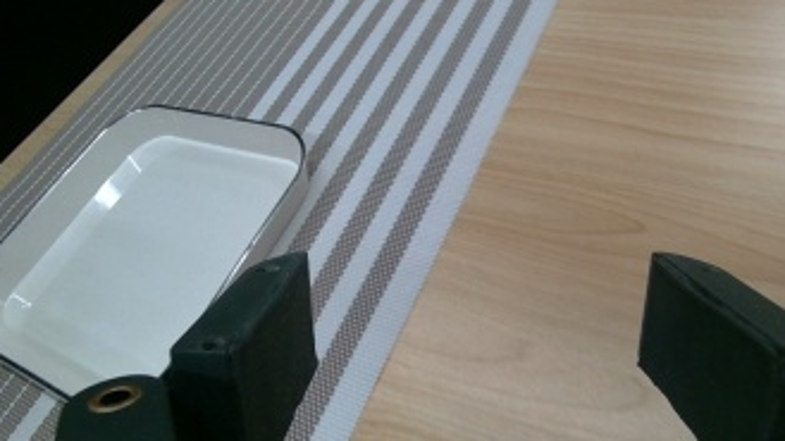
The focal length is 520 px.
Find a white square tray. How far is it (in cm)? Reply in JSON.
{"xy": [168, 210], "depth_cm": 27.4}
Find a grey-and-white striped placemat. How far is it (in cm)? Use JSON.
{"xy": [378, 67], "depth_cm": 29.4}
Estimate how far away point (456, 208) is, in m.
0.227
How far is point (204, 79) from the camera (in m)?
0.333
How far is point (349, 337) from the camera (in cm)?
20.7
